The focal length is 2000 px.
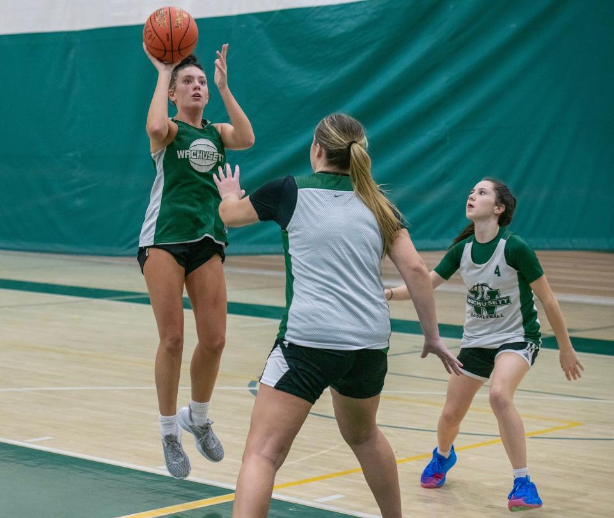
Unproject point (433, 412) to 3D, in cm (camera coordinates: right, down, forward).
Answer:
(64, 78, 1015)

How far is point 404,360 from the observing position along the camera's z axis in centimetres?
1294

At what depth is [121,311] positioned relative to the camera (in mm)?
16908

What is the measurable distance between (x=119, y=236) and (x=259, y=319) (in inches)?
345

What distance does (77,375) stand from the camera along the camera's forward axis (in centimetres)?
1169

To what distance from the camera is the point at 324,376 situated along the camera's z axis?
18.3 feet

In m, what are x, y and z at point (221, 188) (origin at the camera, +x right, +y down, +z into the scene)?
(-0.26, -0.21, 6.01)

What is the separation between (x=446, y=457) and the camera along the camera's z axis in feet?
25.6

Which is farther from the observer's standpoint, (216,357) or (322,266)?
(216,357)

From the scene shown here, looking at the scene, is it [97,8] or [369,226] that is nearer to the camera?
[369,226]

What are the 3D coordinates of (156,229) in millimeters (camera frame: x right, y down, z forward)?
(-584, -115, 7730)

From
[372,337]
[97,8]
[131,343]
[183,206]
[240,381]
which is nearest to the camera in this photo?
[372,337]

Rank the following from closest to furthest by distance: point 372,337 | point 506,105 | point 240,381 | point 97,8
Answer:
1. point 372,337
2. point 240,381
3. point 506,105
4. point 97,8

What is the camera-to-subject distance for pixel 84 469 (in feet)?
26.1

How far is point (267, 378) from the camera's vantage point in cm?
556

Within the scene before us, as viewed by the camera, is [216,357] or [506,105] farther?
[506,105]

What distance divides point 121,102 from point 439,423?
17.1m

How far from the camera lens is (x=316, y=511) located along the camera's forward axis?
7.02 metres

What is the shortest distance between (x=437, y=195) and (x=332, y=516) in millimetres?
13791

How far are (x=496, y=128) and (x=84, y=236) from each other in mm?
7156

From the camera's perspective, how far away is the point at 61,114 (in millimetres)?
25339

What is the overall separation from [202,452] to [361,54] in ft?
45.4

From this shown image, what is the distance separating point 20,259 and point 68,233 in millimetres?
843
